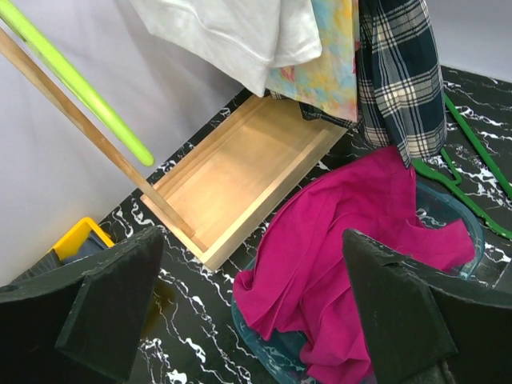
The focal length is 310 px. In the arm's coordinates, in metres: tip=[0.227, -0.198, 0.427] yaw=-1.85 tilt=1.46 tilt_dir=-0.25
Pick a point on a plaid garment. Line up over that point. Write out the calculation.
Plaid garment: pixel (398, 70)
Where the gripper would land: (318, 343)
Offset right in the picture: about 0.147 m
Offset up in the picture: about 0.281 m
Picture right, in the arm's axes = (cos(yaw), sin(yaw)) = (cos(-1.85), sin(-1.85)) = (-0.276, -0.961)
Picture up, in the arm's axes = (-sin(yaw), cos(yaw)) = (0.961, -0.276)
Move = offset right * picture right + offset up * picture up = 0.147 * (-0.276, -0.961) + 0.281 * (0.961, -0.276) = (0.229, -0.219) m
Target = tip + move = (0.227, -0.198) + (0.229, -0.219) = (0.456, -0.417) m
Length of the move = sqrt(0.229^2 + (-0.219)^2) = 0.317 m
Lined up before the move (within 0.02 m)? 0.317 >= 0.02, so no
